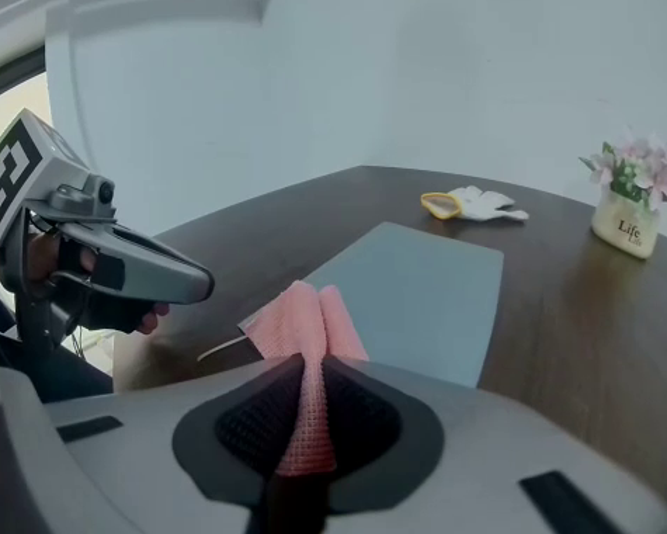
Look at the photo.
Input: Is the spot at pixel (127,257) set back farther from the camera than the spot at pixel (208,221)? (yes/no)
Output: no
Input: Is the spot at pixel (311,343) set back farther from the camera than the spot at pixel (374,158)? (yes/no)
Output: no
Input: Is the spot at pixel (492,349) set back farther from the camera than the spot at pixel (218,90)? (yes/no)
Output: no
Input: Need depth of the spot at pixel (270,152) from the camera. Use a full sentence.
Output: The range from the camera to the spot at pixel (270,152) is 1.041 m.
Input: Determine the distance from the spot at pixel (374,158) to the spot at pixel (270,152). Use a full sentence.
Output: The segment joining the spot at pixel (374,158) and the spot at pixel (270,152) has a length of 0.623 m.
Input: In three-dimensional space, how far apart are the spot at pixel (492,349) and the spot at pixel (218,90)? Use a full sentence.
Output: The straight-line distance between the spot at pixel (492,349) and the spot at pixel (218,90) is 1.275 m.
